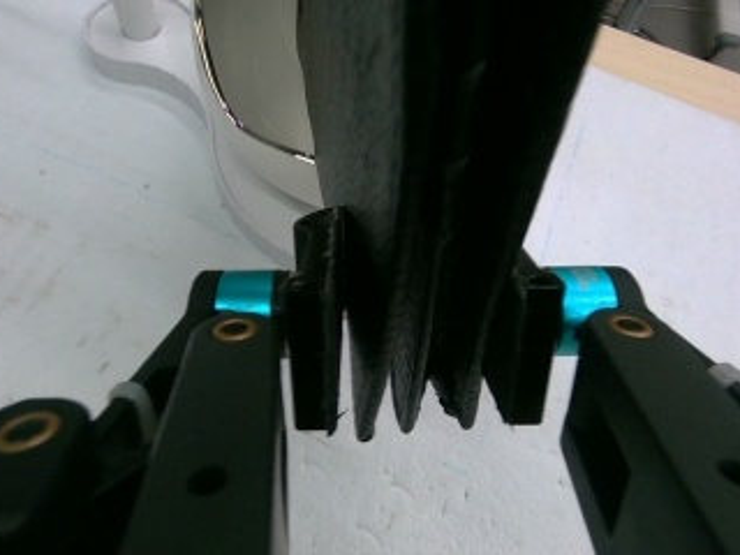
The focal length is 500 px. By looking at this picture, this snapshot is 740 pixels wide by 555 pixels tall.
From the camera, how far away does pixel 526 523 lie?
0.613ft

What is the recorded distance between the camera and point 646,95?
11.82 inches

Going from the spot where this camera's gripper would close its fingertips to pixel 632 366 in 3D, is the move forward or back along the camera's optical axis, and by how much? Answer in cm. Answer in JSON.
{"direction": "back", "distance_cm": 4.6}

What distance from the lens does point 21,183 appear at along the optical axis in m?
0.230

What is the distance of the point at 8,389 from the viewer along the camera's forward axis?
18.9 centimetres

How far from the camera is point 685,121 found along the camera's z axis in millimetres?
293

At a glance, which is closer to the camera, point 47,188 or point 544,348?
point 544,348

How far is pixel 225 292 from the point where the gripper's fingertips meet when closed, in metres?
0.042

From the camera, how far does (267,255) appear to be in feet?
0.740

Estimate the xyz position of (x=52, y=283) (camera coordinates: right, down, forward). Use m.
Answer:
(-0.135, 0.002, 0.210)

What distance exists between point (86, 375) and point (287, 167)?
115 mm

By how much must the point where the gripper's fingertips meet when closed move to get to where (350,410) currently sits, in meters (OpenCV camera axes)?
(-0.015, 0.047, 0.088)

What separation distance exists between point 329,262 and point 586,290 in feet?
0.146

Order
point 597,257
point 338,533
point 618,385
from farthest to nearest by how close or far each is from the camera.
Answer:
point 597,257 > point 338,533 > point 618,385

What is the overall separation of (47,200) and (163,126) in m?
0.065

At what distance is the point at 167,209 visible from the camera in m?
0.232

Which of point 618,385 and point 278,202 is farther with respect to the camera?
point 278,202

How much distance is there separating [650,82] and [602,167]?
0.370 ft

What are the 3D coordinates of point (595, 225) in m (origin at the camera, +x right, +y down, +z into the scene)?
(0.113, -0.026, 0.253)

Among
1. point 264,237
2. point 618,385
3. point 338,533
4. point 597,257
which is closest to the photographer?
point 618,385

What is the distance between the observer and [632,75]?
0.334 meters

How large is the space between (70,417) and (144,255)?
17.8cm

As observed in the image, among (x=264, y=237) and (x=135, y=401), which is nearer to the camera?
(x=135, y=401)

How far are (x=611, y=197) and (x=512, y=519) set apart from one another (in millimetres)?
168

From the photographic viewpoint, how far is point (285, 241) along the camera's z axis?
0.216 meters

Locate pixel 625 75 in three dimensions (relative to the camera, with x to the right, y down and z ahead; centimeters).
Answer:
(16.9, -13.4, 33.3)

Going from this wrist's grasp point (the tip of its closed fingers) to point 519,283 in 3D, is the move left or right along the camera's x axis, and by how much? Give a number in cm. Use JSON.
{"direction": "right", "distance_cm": 1.7}
